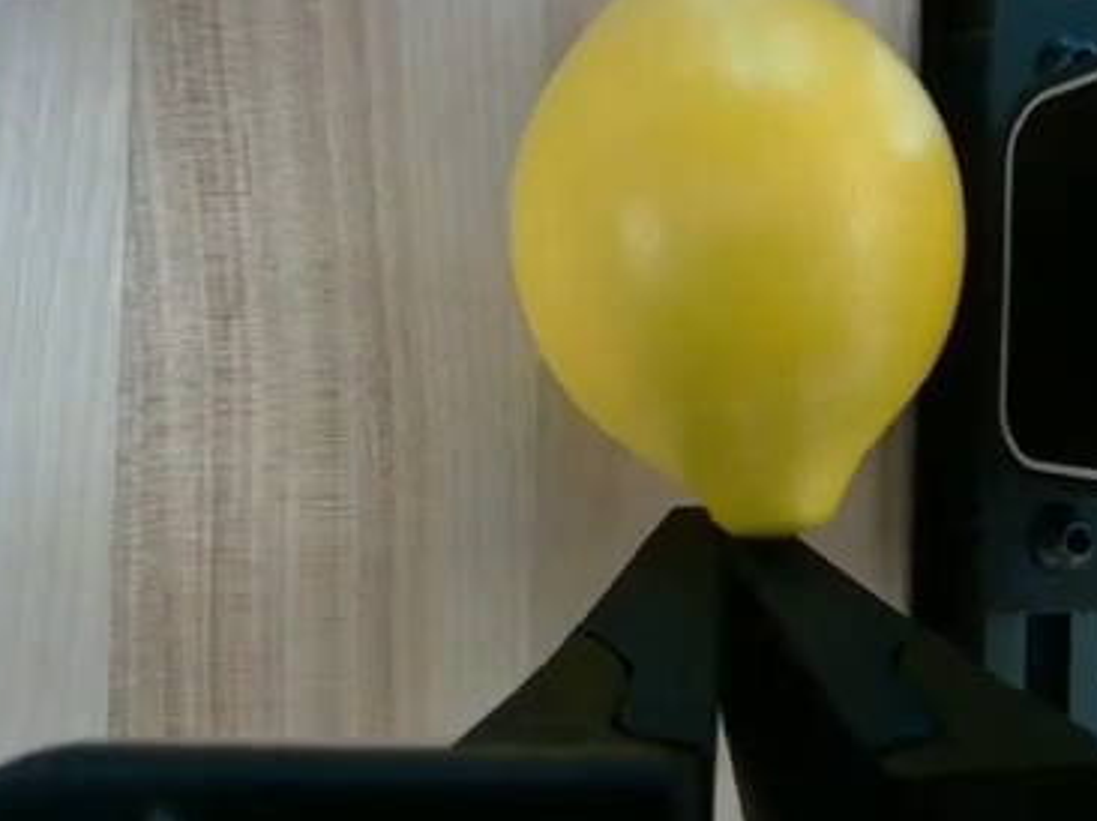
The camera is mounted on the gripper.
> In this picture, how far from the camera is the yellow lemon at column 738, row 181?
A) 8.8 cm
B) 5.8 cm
A
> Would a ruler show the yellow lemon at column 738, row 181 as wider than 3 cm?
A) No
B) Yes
B
